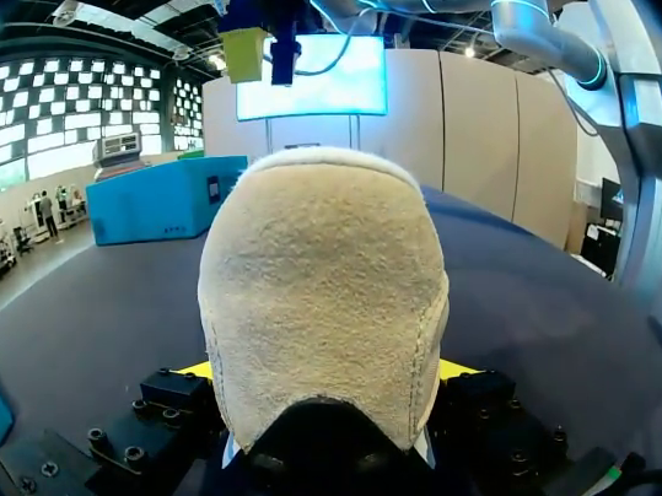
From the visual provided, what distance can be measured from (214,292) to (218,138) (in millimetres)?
2700

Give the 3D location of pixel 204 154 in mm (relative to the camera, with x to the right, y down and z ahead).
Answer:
(-1313, -993, 2359)

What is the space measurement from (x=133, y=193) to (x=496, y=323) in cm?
57.4

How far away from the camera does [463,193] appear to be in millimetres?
2098

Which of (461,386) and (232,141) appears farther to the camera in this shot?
(232,141)

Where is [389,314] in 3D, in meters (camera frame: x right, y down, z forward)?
(0.014, 0.016, 0.061)

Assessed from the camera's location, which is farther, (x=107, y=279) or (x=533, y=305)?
(x=107, y=279)

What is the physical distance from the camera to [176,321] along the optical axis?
7.51 inches

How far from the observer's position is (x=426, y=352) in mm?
62

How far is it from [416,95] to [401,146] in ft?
1.641

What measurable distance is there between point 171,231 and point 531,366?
0.527 m

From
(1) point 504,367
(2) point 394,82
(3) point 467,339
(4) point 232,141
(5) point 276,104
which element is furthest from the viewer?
(4) point 232,141

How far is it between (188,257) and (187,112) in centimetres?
668.8

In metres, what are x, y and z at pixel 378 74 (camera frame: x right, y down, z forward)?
(0.342, -1.249, 1.539)

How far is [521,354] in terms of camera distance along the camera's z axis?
13.7 cm

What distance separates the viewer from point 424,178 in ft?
6.904

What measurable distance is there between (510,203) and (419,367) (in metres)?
2.673

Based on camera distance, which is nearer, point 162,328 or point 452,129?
point 162,328

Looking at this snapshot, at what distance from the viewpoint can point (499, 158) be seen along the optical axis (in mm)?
1930

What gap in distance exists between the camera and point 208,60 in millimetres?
4383

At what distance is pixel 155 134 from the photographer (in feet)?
15.111

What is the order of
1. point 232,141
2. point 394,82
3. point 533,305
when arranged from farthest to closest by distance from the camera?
point 232,141, point 394,82, point 533,305

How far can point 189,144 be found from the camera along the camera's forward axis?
5079 millimetres
